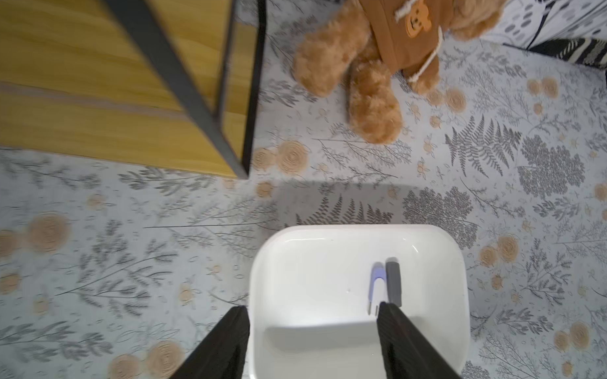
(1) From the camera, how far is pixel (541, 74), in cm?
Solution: 39.1
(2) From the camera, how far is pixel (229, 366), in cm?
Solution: 8.0
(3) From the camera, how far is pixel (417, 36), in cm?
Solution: 25.5
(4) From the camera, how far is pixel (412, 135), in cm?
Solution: 32.9
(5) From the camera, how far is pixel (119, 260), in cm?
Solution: 25.2
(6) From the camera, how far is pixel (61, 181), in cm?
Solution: 25.0
